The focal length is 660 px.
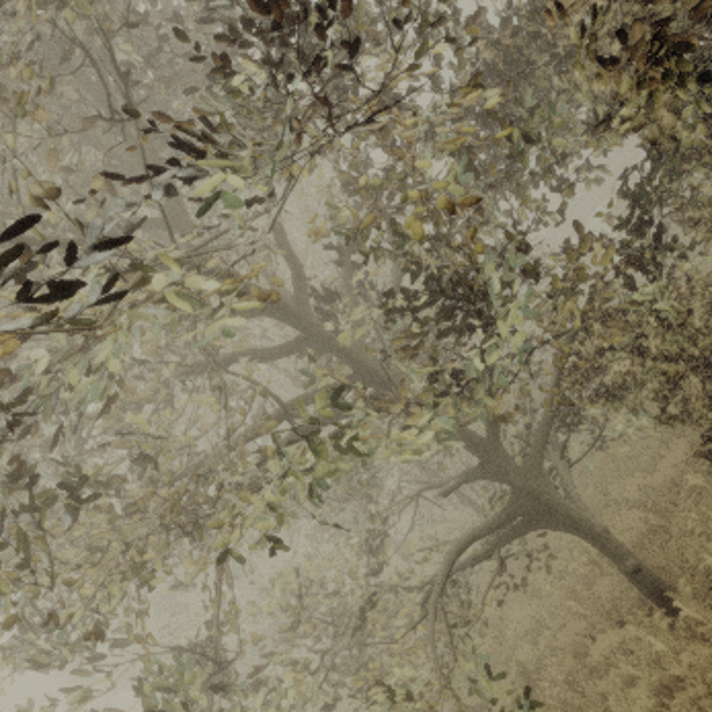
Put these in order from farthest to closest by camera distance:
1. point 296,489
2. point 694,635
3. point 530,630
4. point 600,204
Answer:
1. point 600,204
2. point 530,630
3. point 694,635
4. point 296,489

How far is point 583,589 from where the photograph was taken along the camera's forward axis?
29.9 ft

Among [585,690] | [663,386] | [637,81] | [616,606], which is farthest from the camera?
[616,606]

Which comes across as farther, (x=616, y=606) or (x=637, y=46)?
(x=616, y=606)

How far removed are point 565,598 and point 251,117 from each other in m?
8.84

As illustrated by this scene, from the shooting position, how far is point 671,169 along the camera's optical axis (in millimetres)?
6513

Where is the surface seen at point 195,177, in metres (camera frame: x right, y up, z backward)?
(-0.64, 0.73, -2.79)

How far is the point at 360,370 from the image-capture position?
7.31 metres

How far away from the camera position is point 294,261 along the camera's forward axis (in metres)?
6.90

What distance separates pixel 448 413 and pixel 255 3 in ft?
10.7

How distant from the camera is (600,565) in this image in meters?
8.68

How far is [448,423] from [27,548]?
9.30ft

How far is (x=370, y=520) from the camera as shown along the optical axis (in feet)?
28.8

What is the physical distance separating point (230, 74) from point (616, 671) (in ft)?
23.7

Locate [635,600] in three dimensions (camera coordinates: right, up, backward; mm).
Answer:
(3611, -3147, -8023)

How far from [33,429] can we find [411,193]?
112 inches

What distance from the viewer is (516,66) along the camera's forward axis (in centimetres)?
671

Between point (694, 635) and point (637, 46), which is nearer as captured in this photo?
point (637, 46)

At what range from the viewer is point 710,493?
7980 millimetres

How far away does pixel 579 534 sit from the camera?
23.4ft

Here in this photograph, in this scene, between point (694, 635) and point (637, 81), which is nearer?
point (637, 81)

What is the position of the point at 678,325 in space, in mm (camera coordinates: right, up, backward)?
(3120, 296, -6040)

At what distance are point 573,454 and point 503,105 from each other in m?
8.09
